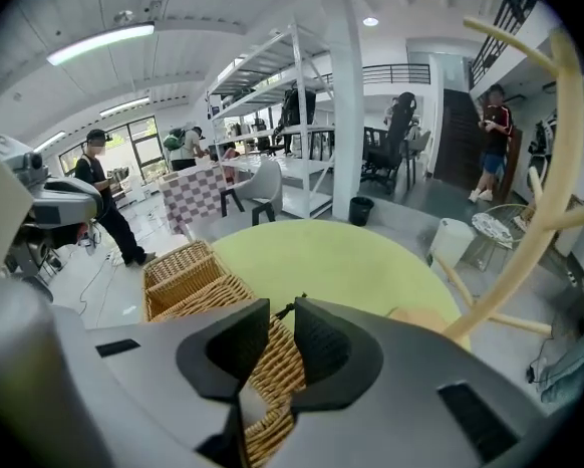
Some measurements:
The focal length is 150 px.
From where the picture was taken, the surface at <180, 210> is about 1.238m away.
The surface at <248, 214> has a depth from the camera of 1.155m.
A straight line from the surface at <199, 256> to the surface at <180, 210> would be 1.366m long.
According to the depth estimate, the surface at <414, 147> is 1.415m from the camera.
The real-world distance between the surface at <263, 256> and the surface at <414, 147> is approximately 2.206m.
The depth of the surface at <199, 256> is 0.251m.
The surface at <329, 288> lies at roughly 0.289m from the camera.
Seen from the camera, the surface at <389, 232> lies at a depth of 1.525m.
